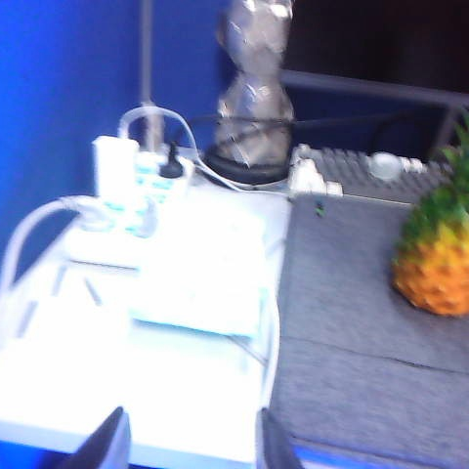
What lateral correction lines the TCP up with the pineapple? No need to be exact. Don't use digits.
right two hundred four millimetres

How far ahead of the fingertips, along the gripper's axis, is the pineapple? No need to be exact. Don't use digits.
two hundred eighty-one millimetres

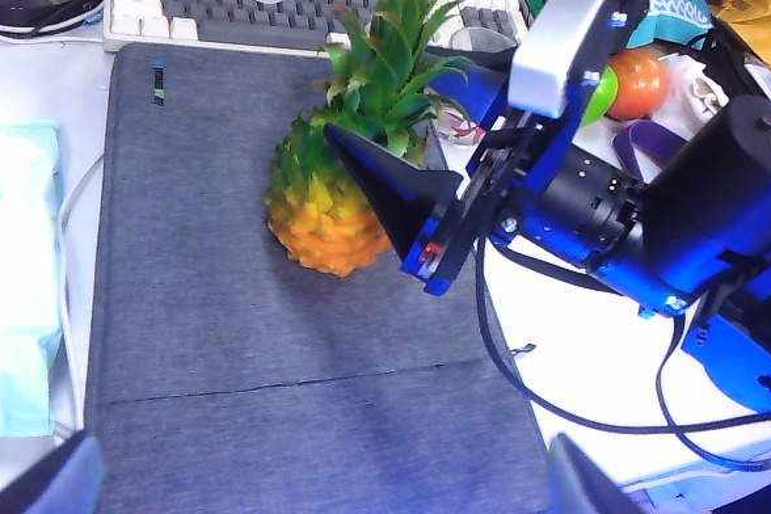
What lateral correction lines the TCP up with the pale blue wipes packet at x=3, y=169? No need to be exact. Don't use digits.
left two hundred thirty-two millimetres

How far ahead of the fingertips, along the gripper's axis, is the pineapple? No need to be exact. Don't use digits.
two hundred fifty-eight millimetres

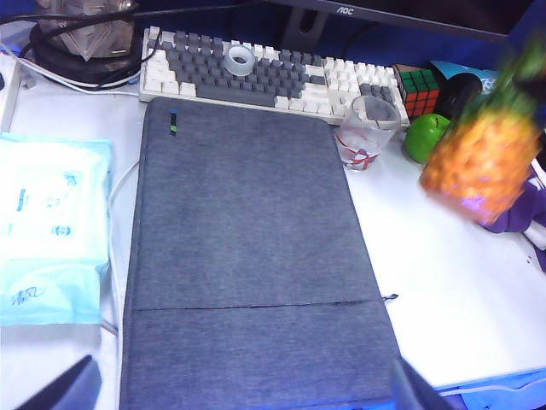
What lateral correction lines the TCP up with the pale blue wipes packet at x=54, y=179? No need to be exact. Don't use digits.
left two hundred twenty-one millimetres

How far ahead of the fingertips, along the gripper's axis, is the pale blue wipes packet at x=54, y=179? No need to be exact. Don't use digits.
two hundred eighty-nine millimetres

